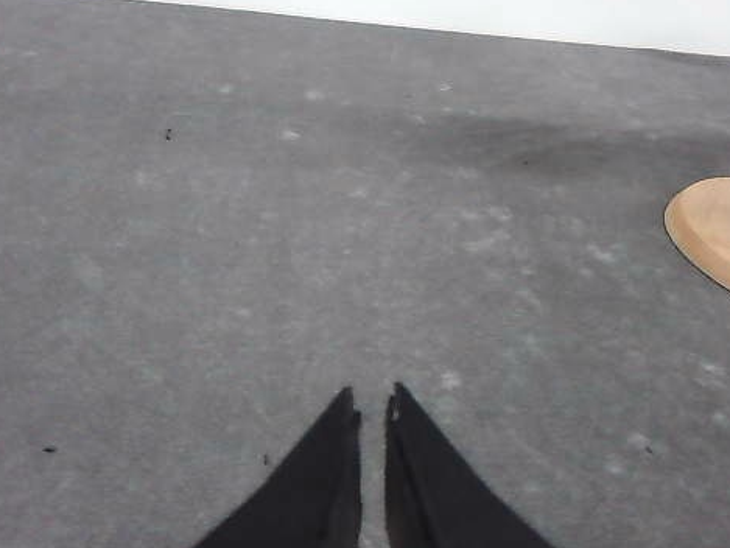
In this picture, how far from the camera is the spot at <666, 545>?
Approx. 10 inches.
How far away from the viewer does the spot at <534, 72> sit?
Approx. 25 inches.
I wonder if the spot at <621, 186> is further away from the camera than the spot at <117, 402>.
Yes.
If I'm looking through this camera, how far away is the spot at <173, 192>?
Approx. 16 inches.
